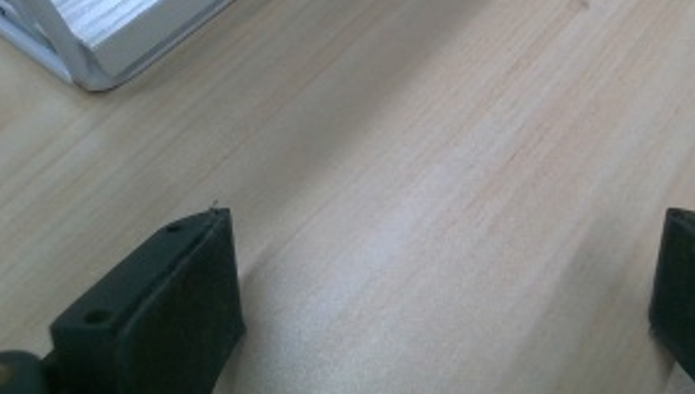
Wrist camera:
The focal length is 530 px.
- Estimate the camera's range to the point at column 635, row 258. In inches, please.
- 4.2 inches
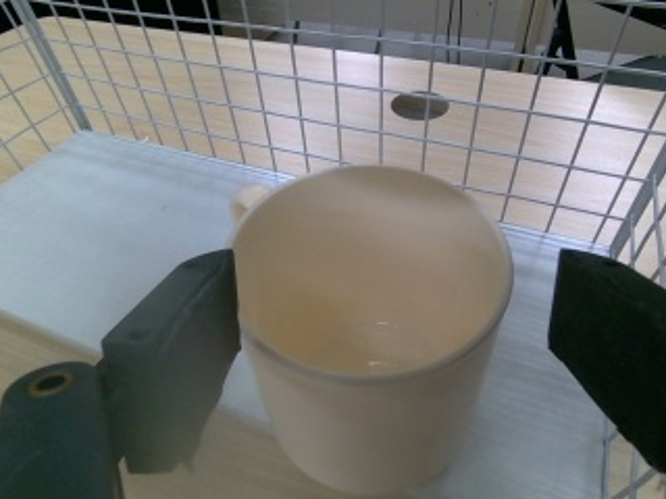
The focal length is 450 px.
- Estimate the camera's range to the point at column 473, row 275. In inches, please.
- 5.9 inches
